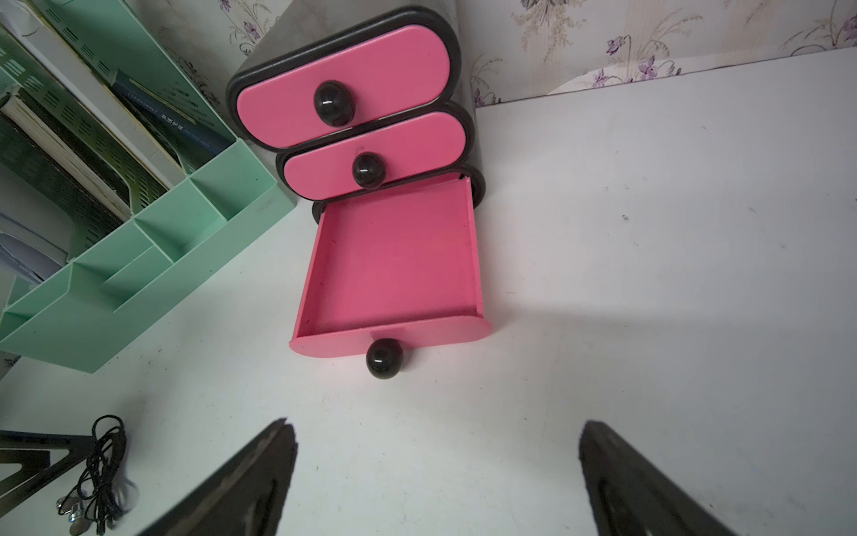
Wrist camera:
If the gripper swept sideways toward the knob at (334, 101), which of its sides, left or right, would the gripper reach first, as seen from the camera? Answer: Right
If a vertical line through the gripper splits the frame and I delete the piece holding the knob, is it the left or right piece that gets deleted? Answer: Left
